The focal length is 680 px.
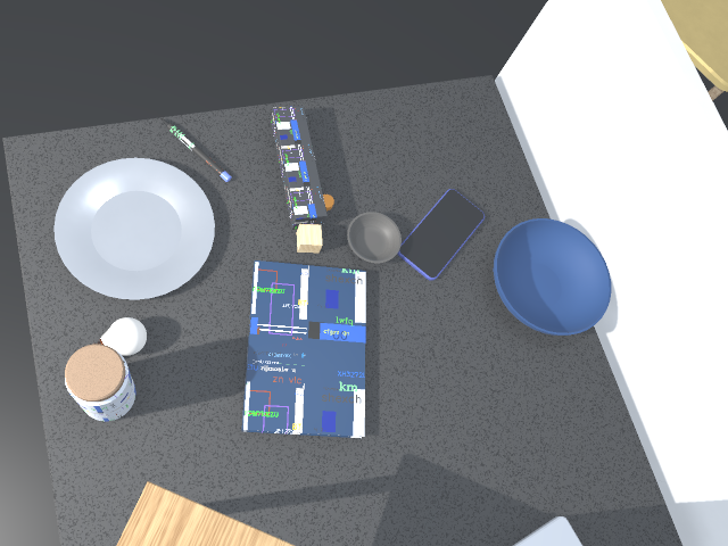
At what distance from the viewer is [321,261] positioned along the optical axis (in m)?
0.98

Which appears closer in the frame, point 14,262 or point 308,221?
point 308,221

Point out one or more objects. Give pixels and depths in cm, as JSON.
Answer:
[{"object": "pen", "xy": [197, 150], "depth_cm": 98.9}, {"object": "jar", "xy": [100, 382], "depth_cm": 72.4}, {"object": "bowl", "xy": [552, 276], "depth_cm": 106.0}, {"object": "book", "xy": [306, 352], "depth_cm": 91.4}]

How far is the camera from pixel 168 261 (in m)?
0.93

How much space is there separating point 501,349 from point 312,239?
1.035ft

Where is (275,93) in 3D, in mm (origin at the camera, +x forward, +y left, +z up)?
(2168, 281, 571)

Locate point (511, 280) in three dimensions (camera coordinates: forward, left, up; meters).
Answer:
(1.041, -0.220, -0.011)

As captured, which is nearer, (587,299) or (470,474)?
(470,474)

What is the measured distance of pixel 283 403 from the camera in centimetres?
88.3

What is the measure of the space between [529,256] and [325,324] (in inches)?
13.54

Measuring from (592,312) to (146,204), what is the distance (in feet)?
2.17

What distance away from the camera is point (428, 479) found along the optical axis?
2.986ft

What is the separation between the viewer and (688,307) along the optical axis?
903 mm

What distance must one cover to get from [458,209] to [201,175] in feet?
1.28

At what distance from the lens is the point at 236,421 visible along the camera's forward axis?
2.877 ft

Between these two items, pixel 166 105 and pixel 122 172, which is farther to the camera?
pixel 166 105

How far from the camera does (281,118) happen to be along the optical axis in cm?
100.9

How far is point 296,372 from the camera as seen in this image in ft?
2.96
